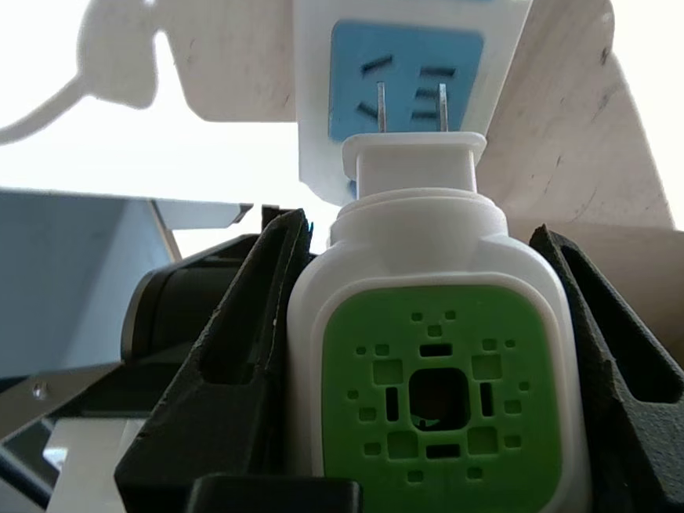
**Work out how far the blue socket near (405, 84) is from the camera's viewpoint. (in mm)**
126 millimetres.

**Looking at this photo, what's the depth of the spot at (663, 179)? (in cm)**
18.1 centimetres.

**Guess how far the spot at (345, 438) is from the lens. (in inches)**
3.0 inches.

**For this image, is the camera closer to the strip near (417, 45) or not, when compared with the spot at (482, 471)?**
No.

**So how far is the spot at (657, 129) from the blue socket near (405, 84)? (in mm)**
99 millimetres.

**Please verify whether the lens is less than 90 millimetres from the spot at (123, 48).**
No.

